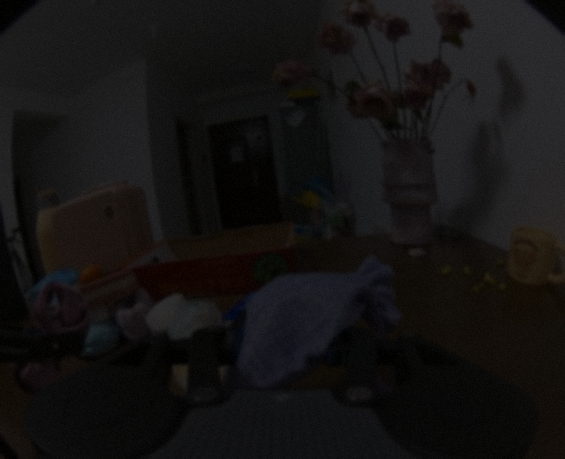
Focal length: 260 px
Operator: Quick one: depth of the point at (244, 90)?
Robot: 4.065 m
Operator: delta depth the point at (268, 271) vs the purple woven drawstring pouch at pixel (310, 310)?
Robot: 0.305 m
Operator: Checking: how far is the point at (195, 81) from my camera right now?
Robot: 3.368 m
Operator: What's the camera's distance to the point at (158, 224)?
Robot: 2.789 m
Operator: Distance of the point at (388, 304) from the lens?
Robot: 0.129 m
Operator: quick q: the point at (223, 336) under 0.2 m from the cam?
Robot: yes
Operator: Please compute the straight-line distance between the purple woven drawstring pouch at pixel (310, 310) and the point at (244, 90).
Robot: 5.022 m
